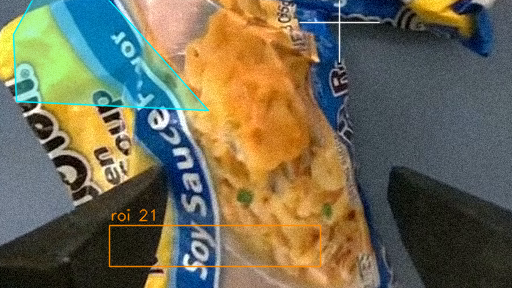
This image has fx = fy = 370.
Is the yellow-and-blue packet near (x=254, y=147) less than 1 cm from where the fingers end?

No

